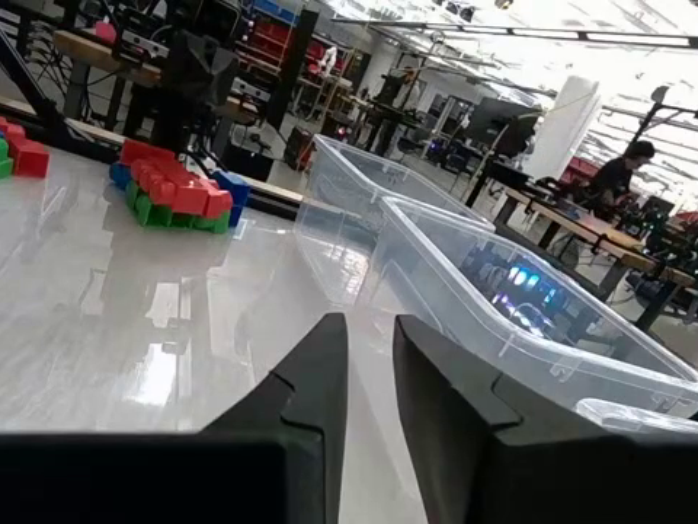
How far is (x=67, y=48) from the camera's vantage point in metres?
1.51

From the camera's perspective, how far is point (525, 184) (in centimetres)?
366.3

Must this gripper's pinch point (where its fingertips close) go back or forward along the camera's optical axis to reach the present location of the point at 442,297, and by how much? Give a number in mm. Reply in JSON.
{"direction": "forward", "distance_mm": 231}

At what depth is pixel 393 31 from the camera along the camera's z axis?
5.57 metres

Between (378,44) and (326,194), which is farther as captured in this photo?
(378,44)

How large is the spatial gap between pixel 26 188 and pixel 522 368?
21.12 inches

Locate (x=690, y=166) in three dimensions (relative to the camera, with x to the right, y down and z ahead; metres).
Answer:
(2.850, -0.798, 4.112)

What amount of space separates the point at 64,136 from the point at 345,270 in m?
0.44

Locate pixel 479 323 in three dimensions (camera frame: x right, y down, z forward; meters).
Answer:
(0.079, 0.038, 0.294)

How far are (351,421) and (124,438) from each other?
37.3cm

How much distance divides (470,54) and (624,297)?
11.303 ft

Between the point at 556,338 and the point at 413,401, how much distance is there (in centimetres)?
41.0

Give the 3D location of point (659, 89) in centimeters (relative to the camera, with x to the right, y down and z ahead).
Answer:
(312.7, -174.1, 493.8)

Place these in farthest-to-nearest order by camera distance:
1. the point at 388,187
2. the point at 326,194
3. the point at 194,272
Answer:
the point at 388,187 > the point at 326,194 > the point at 194,272

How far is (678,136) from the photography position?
4188 millimetres

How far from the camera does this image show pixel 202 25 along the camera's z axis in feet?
1.79

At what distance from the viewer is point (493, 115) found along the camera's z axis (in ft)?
11.75

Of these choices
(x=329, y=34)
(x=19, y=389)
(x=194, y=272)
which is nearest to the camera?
(x=19, y=389)

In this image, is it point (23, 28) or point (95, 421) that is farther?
point (23, 28)

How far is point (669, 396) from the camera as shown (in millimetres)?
314

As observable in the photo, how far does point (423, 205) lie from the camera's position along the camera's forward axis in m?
0.50

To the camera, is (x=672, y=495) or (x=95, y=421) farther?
(x=95, y=421)

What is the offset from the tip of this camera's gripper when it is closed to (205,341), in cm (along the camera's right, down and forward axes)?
(-12.7, 4.9, 28.9)

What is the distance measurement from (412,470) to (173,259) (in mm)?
319

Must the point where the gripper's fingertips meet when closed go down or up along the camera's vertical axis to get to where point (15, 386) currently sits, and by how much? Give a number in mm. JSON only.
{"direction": "down", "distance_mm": 58}

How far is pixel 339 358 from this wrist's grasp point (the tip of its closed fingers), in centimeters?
3.0

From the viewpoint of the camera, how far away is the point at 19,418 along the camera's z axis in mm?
258
